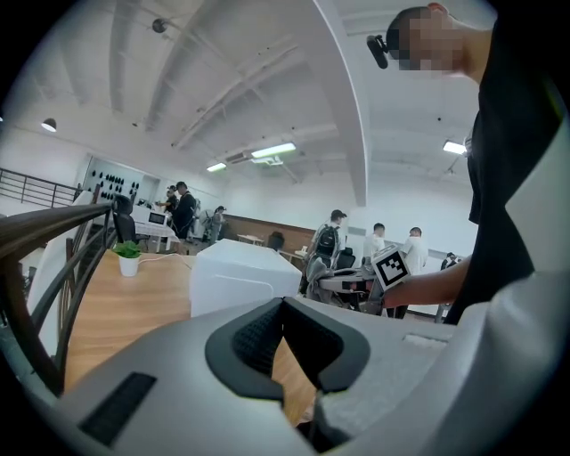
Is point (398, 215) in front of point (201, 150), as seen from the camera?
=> yep
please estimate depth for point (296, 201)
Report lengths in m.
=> 4.02 m
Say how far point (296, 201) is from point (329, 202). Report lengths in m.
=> 0.99 m
